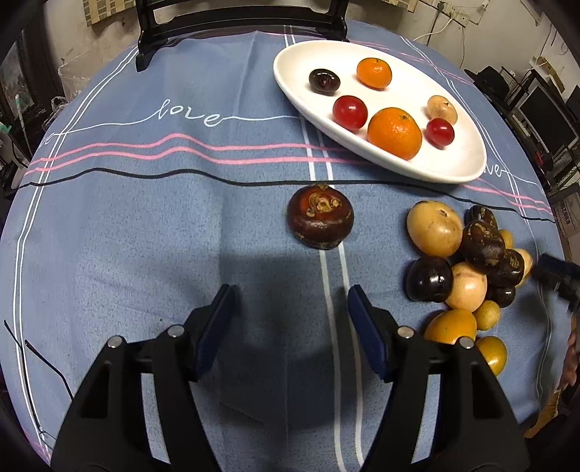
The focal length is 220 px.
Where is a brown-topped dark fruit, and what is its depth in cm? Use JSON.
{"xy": [319, 214], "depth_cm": 12.8}
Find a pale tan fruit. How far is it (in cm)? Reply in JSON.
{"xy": [470, 284], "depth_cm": 11.4}
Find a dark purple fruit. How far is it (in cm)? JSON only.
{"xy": [430, 276], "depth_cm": 11.7}
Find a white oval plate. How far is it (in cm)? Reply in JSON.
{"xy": [460, 163], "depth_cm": 17.8}
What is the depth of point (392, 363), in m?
0.062
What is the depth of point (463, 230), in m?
0.129
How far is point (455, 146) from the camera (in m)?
0.196
